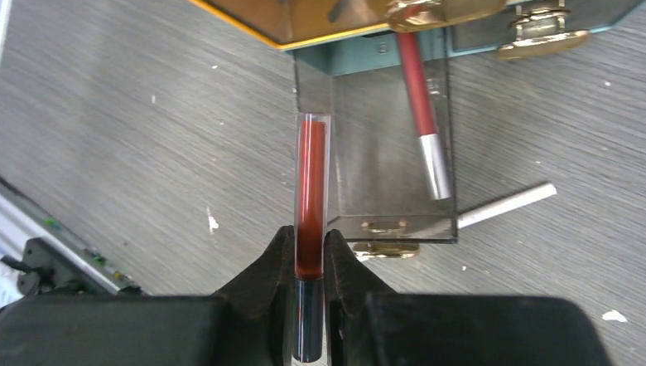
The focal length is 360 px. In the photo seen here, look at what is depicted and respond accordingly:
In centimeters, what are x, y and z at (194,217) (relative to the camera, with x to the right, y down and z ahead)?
(-11.1, 3.0, 30.6)

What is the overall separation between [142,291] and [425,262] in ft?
0.865

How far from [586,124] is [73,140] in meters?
0.427

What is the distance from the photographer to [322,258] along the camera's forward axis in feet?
0.421

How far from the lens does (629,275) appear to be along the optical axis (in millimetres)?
201

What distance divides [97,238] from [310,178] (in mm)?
313

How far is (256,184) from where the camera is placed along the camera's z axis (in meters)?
0.282

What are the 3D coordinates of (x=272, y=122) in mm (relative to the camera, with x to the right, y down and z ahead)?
(-39, -46, 273)

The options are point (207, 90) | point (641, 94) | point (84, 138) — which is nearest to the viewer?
point (641, 94)

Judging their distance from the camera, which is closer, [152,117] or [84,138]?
[152,117]

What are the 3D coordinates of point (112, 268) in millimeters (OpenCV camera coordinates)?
(-209, 84, 346)

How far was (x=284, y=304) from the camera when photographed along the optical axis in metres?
0.071

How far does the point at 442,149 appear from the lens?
0.218 m

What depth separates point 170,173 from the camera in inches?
12.27

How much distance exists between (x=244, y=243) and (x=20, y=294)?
0.311 m

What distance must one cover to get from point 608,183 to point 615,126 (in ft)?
0.102

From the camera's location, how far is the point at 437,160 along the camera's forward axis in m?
0.216

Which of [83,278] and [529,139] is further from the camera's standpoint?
[83,278]

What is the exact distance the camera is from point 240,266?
29.2 centimetres

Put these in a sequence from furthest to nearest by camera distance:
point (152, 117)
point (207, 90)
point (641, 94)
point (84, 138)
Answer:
1. point (84, 138)
2. point (152, 117)
3. point (207, 90)
4. point (641, 94)

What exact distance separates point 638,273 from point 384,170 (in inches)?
6.02

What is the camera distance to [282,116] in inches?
10.62

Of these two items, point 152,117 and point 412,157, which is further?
point 152,117
